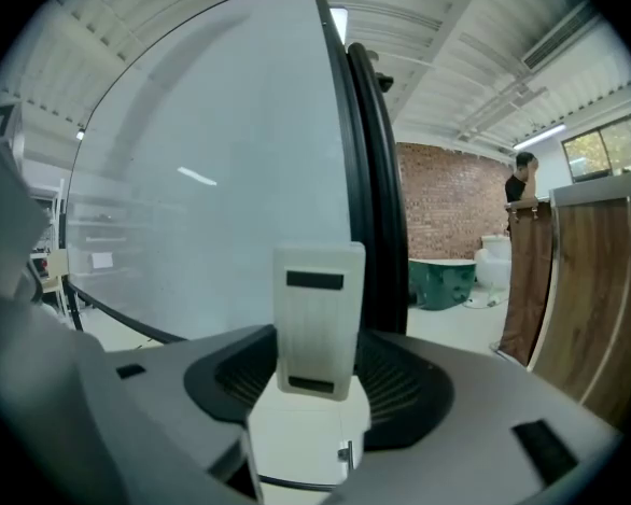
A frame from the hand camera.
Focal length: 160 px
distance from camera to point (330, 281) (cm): 8.9
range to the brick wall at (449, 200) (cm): 225.4
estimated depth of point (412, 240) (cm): 230.6
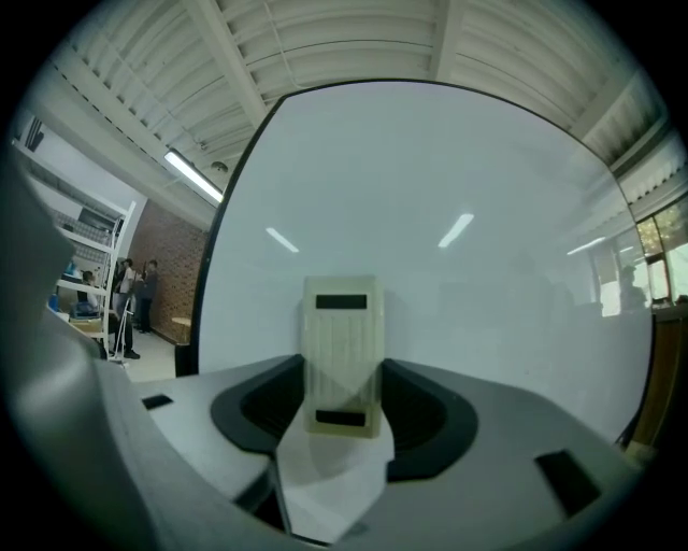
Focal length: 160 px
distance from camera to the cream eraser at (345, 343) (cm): 9.4
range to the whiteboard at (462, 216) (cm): 14.0
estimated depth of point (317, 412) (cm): 9.0
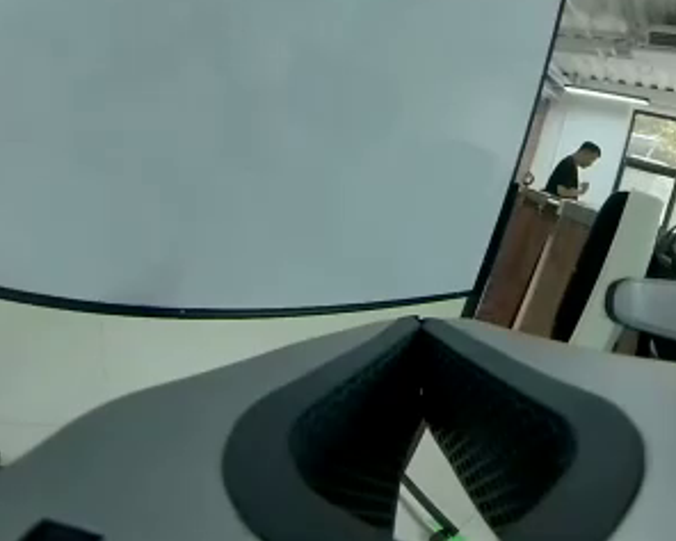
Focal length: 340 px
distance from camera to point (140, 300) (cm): 55.3
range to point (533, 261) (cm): 181.0
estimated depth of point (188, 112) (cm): 43.4
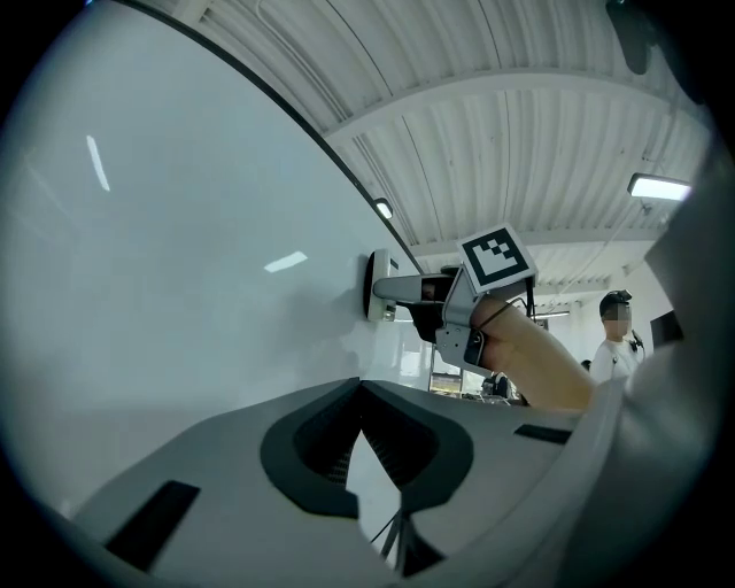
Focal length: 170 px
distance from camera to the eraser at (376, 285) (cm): 25.3
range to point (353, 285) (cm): 27.3
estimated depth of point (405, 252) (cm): 47.6
